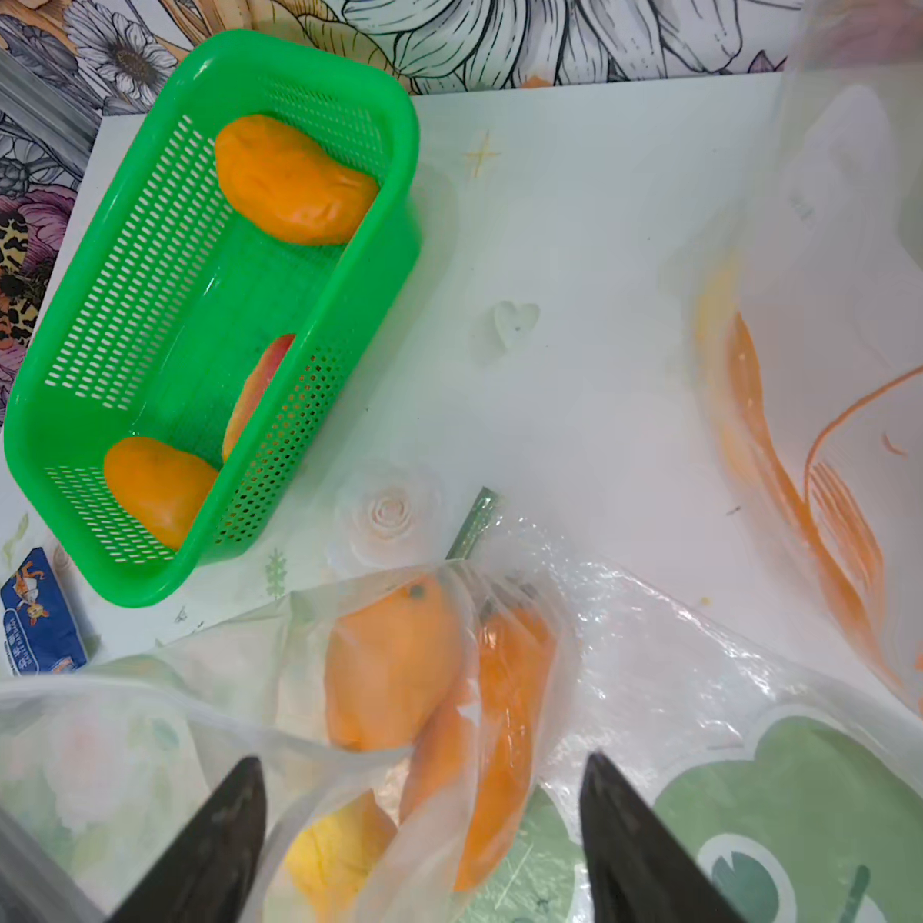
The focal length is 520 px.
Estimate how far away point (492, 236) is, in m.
0.387
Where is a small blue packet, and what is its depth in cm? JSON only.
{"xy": [39, 616], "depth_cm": 48.4}
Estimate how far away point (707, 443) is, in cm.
30.7
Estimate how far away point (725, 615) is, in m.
0.290
